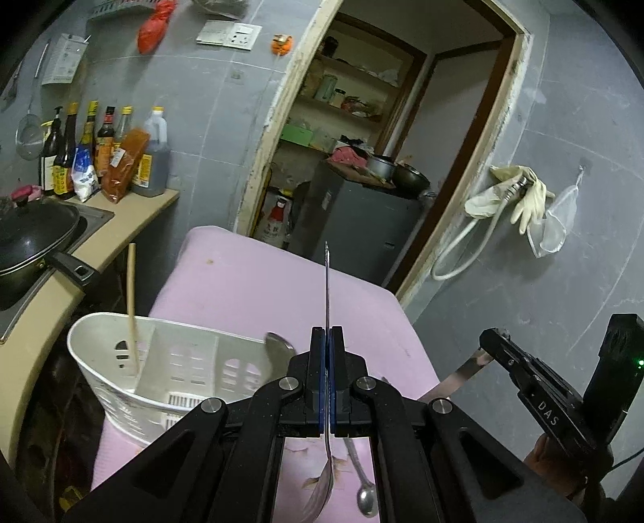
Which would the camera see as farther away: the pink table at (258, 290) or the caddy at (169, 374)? the pink table
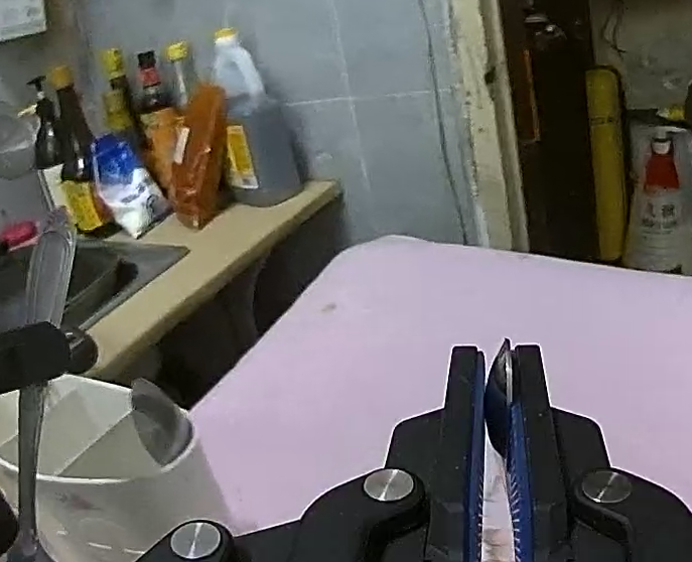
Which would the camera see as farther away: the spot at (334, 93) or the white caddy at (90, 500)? the spot at (334, 93)
